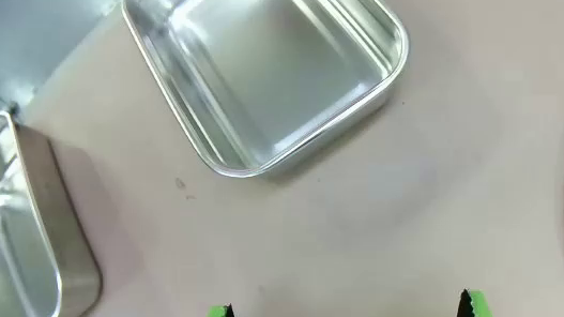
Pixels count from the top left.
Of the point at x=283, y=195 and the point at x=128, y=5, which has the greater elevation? the point at x=128, y=5
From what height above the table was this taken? 239 mm
